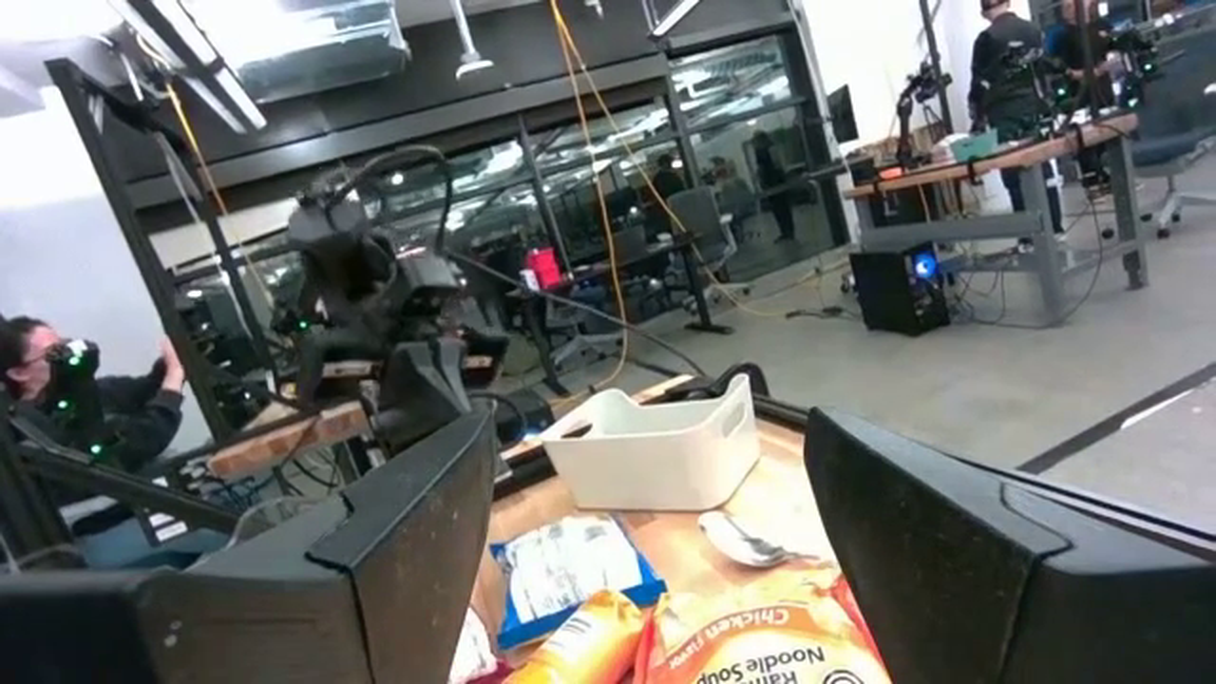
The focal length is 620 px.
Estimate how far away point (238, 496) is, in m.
1.607
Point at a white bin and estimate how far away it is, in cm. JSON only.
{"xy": [665, 456], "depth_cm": 54.6}
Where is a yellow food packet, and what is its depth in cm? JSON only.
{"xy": [584, 656], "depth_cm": 35.2}
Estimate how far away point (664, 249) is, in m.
4.809
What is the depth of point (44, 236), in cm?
212.9
